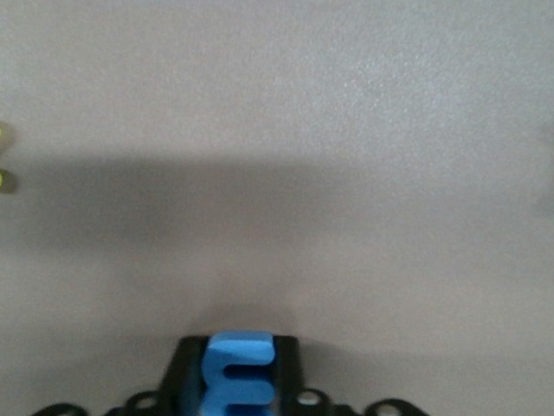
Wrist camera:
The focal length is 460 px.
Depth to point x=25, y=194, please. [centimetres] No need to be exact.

Roughly 15 centimetres.

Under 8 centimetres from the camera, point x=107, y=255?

No.

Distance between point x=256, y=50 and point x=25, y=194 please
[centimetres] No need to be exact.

Roughly 9 centimetres.

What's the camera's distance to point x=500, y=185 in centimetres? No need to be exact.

Roughly 15 centimetres.

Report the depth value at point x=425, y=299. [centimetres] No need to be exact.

Roughly 15 centimetres.

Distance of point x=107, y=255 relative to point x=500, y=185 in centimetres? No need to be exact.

Roughly 13 centimetres.

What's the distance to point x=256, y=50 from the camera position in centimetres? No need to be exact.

Roughly 14 centimetres.

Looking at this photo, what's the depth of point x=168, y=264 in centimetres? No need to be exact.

Roughly 15 centimetres.

